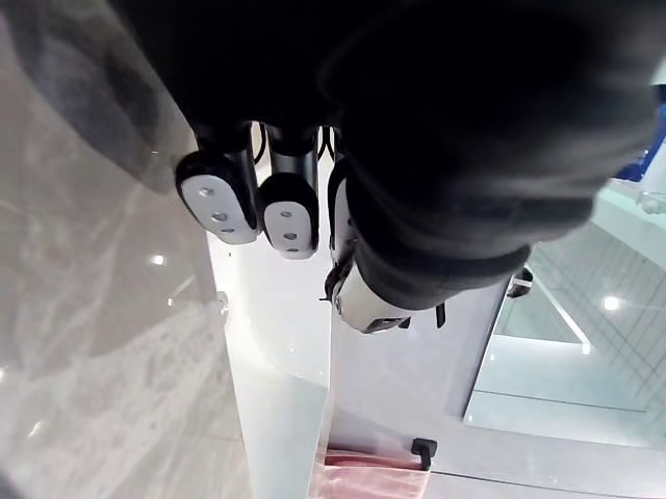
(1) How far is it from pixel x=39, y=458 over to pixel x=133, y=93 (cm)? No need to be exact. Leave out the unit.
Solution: 9
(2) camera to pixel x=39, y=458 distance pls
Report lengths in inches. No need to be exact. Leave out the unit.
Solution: 3
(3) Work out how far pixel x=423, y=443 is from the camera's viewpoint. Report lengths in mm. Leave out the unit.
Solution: 778
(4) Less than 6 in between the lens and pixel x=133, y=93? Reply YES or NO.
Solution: YES
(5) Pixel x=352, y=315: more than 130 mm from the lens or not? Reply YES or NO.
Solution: NO
